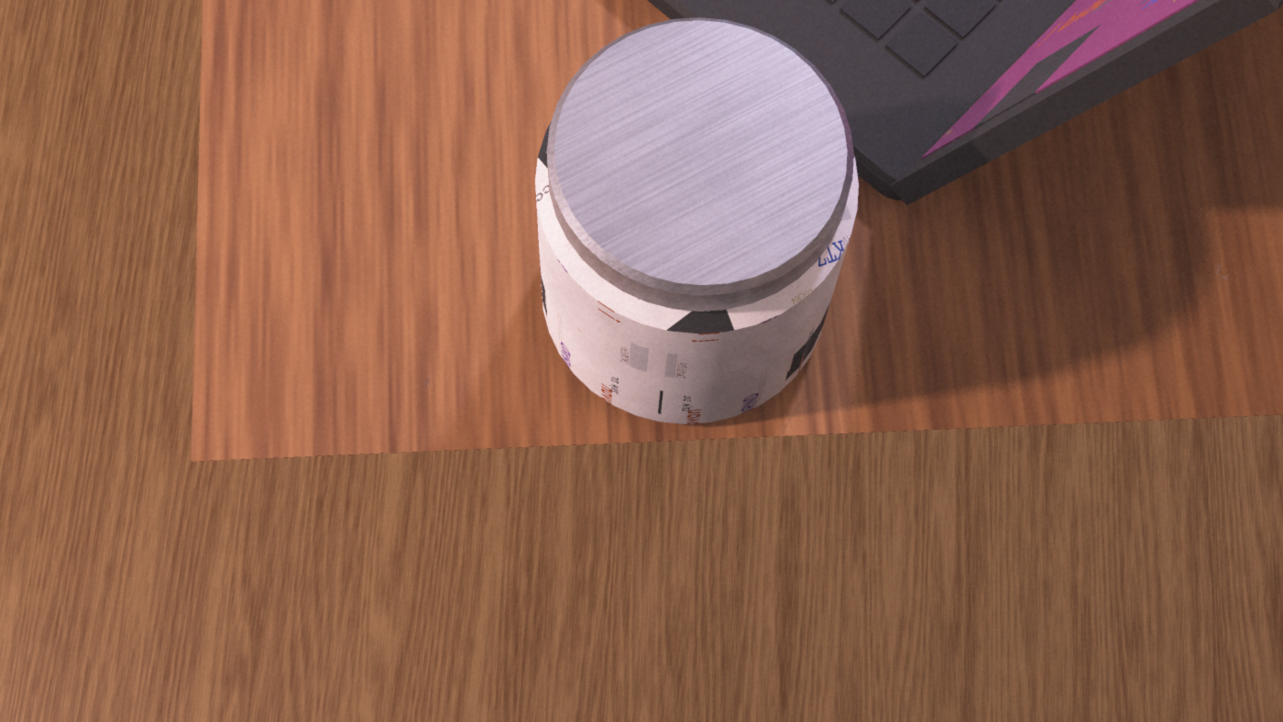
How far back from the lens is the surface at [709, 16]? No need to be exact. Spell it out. twenty-five inches
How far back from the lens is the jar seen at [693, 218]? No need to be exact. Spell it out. twenty inches
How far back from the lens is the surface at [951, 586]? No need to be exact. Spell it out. fifty-nine inches
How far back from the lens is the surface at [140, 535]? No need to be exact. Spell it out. fifty-nine inches
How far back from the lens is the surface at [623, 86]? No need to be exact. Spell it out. twenty-one inches
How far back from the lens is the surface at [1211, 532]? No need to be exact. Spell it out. fifty-nine inches
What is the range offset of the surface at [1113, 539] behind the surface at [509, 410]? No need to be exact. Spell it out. thirty-six inches
